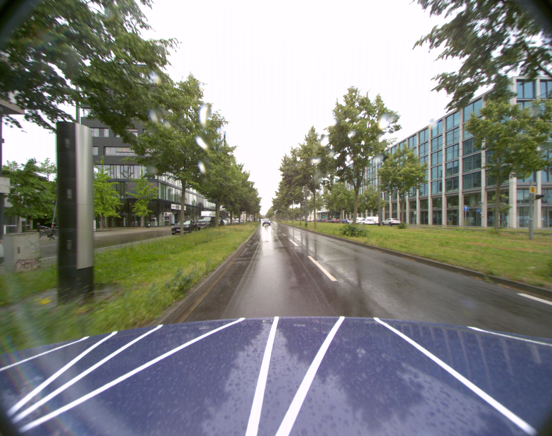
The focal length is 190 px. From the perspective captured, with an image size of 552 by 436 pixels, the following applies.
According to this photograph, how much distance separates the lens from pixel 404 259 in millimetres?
7503

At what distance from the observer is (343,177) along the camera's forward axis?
14719 mm

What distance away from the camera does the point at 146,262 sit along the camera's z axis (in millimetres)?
6497

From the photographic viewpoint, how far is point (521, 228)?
39149 mm

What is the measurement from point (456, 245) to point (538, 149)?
26.4 ft

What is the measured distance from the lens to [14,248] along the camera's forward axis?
5.24m

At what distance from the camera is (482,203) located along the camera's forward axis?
36279 millimetres

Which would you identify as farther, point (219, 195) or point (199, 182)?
point (219, 195)

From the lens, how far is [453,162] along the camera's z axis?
42057mm

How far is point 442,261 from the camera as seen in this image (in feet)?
23.3

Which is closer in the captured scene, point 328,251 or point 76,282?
point 76,282

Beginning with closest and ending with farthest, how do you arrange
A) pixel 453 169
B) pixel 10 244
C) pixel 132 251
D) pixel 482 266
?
pixel 10 244 < pixel 482 266 < pixel 132 251 < pixel 453 169

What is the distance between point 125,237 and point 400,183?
82.4ft

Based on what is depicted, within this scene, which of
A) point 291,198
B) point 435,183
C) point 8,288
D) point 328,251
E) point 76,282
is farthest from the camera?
point 435,183

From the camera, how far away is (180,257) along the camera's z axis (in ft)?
24.1

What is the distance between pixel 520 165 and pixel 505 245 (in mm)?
5589

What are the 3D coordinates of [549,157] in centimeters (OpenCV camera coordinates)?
(1699, -393, 1208)

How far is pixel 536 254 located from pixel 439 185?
46.8m

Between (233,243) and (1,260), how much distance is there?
7.93 m

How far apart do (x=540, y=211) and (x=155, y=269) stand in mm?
53696

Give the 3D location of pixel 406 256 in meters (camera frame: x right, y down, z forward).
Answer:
(5.24, 1.47, 7.87)

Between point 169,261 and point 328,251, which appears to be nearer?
point 169,261

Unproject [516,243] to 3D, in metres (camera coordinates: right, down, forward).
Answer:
(16.05, 1.57, 12.97)
